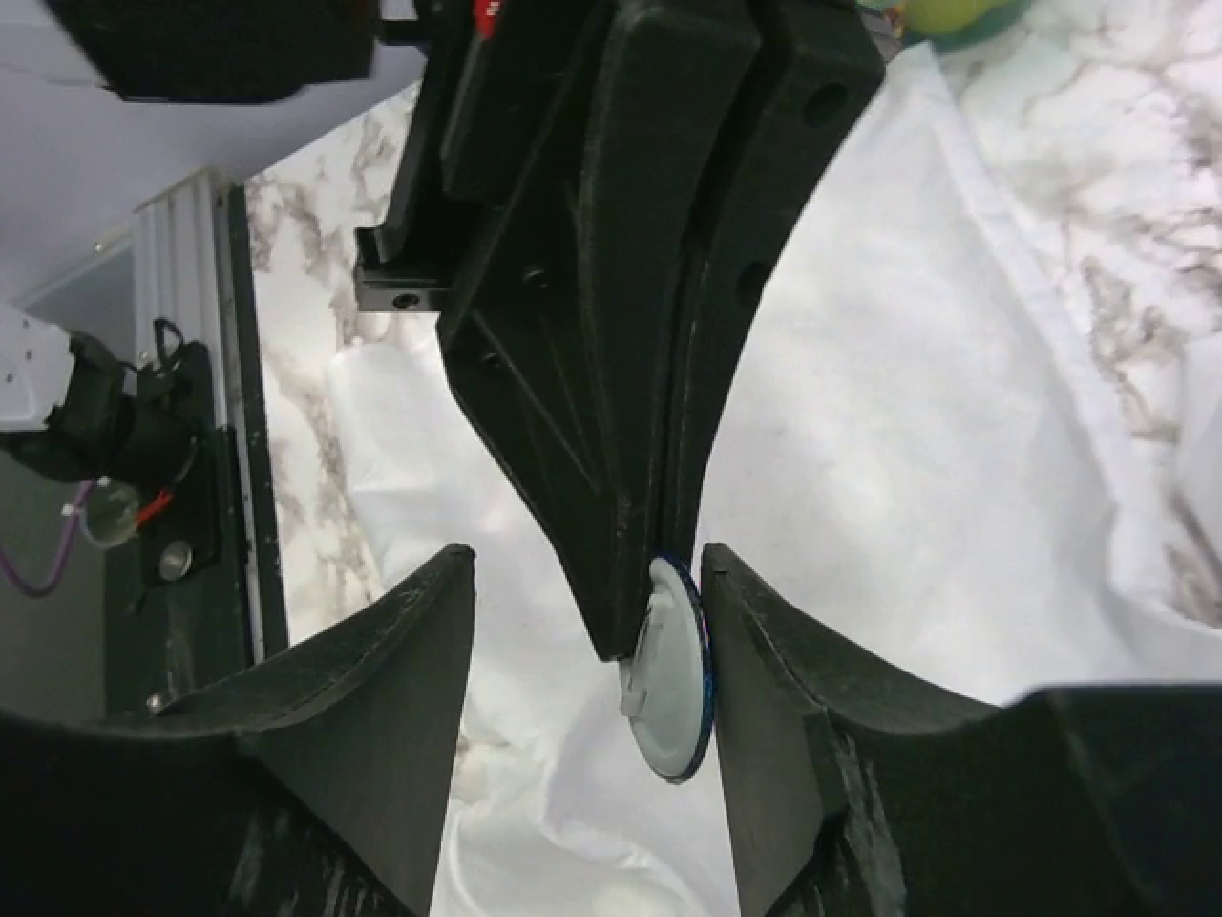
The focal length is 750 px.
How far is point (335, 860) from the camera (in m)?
0.08
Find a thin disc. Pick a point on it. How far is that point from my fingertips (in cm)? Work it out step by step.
Where the fingertips would meet: at (585, 561), depth ≈ 14.9 cm
Thin disc: at (669, 677), depth ≈ 14.5 cm
Ahead = object depth − fingertip depth = 14.5 − 14.9 = -0.4 cm
Right of the fingertips ≈ 1.6 cm
Down from the fingertips ≈ 2.2 cm
Straight-line distance = √(ahead² + right² + down²) = √((-0.4)² + 1.6² + 2.2²) = 2.7 cm
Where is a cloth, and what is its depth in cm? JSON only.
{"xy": [923, 472], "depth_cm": 39.4}
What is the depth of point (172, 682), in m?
0.52
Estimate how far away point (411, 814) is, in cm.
10.3
